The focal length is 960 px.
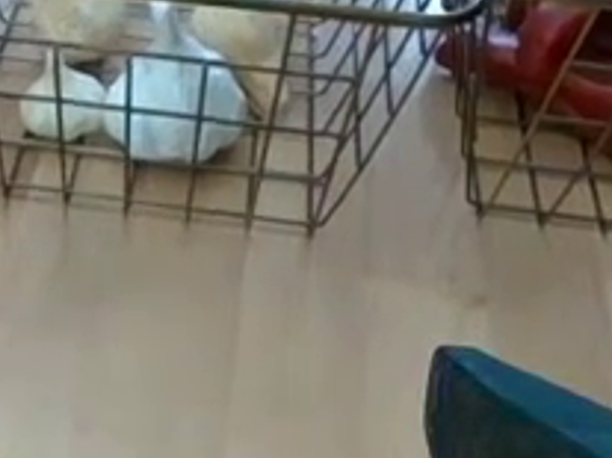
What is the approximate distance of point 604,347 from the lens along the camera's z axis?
0.382 meters

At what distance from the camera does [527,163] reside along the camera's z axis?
1.400ft

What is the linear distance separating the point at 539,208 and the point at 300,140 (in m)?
0.101

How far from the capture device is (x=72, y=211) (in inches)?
14.96

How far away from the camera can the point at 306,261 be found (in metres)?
0.385

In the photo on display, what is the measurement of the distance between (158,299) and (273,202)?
2.83 inches

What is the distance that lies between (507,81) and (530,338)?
0.430 ft

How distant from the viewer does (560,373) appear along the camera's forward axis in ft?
1.215

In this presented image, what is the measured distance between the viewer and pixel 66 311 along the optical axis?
13.62 inches

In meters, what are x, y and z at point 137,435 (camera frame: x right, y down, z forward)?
(-0.057, 0.070, 0.318)

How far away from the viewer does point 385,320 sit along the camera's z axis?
1.218ft

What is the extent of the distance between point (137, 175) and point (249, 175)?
1.85 inches

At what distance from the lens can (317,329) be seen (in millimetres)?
363

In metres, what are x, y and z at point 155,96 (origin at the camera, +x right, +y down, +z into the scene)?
(-0.062, -0.054, 0.384)

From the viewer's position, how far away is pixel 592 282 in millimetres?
405

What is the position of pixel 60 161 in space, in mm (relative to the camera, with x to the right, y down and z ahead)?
(-105, -29, 398)

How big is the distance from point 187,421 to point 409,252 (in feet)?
0.395
